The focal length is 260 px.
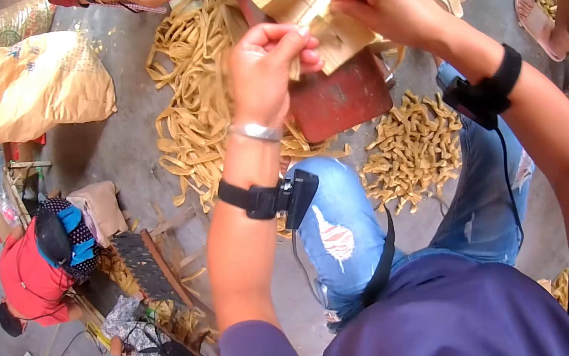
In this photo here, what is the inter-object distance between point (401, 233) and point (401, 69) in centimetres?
57.7

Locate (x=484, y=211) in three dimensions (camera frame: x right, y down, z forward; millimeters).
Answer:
(307, 53, 310)

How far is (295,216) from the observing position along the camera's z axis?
0.989 feet

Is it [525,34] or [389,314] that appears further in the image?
[525,34]

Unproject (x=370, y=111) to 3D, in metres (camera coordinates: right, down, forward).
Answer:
(0.102, -0.080, 0.291)

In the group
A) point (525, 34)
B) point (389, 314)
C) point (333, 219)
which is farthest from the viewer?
point (525, 34)

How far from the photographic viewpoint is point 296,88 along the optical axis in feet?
0.99

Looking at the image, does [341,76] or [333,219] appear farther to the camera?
[333,219]

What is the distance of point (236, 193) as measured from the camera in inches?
10.30

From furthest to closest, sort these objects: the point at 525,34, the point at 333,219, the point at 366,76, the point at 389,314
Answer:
the point at 525,34 → the point at 333,219 → the point at 366,76 → the point at 389,314

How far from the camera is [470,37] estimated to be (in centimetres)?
14.8

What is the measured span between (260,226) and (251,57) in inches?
6.85

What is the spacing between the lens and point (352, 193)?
339 millimetres

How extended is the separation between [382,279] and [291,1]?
0.42m

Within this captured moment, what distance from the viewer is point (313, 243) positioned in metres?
0.36

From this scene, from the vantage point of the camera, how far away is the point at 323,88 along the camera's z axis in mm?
295

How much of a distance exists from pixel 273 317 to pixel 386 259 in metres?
0.22

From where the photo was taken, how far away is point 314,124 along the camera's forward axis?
313 mm

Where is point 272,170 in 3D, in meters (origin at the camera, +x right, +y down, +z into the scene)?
(-0.013, -0.007, 0.275)

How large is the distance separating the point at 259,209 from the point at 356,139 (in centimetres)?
54.4

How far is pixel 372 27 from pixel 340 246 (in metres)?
0.27

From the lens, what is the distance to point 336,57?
0.27 metres

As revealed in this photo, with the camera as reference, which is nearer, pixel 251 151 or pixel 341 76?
pixel 251 151
